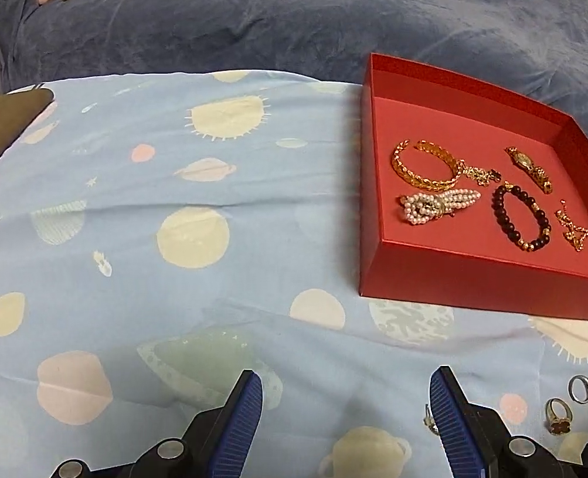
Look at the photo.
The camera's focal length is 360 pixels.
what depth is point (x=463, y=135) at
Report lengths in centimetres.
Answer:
31.8 centimetres
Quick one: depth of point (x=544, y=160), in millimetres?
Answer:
314 millimetres
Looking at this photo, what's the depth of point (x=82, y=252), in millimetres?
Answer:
201 millimetres
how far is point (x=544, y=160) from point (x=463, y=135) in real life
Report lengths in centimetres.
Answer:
10.0 centimetres
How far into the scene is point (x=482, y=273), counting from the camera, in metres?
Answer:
0.168 metres
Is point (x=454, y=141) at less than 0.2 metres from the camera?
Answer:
no
